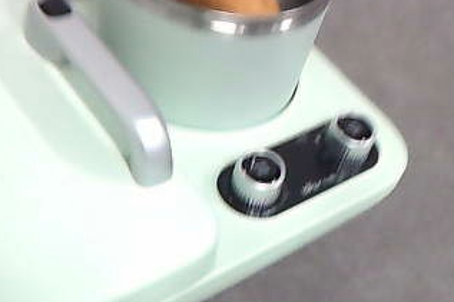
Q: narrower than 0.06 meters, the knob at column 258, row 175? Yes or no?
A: Yes
